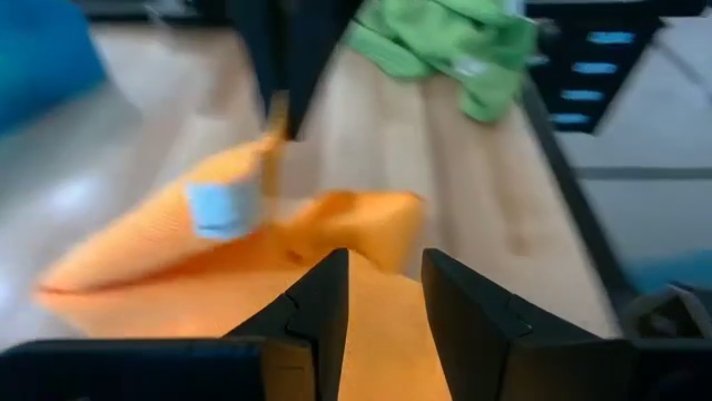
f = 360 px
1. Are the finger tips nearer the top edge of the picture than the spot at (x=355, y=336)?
Yes.
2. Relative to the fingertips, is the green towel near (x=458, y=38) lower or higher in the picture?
The green towel near (x=458, y=38) is higher in the picture.
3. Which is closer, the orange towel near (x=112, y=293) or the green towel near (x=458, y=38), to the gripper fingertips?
If you compare the orange towel near (x=112, y=293) and the green towel near (x=458, y=38), the one nearest the gripper jaws is the orange towel.
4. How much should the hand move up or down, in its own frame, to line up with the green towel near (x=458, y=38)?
The TCP, moving up or down in the tool frame to center on the green towel near (x=458, y=38), needs to go 8.8 cm up.
